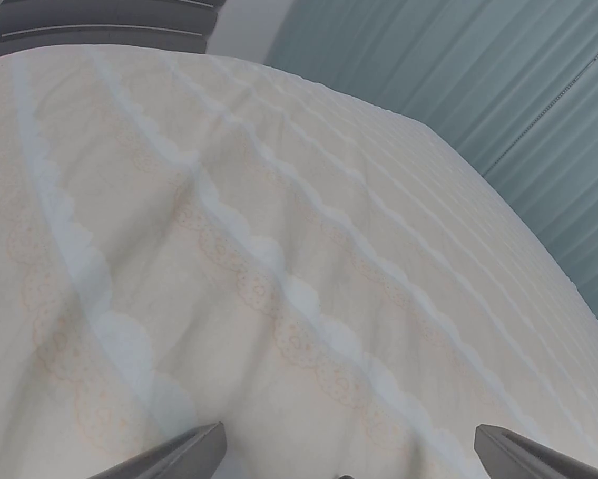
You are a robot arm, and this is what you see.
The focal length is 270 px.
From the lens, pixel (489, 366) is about 16 cm away.
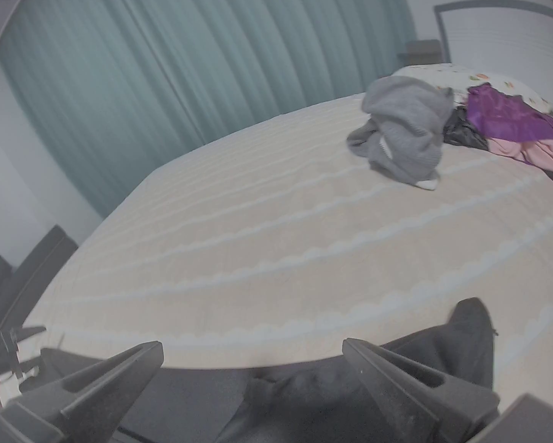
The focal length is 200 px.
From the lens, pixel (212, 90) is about 117 cm away.
